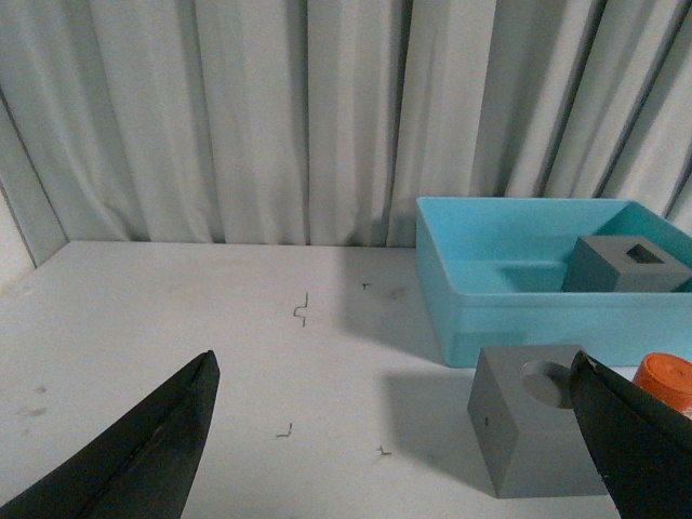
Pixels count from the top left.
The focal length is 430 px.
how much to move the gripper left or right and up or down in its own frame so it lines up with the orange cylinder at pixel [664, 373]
250 mm right / 179 mm down.
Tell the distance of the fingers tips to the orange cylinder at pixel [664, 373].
355 mm.
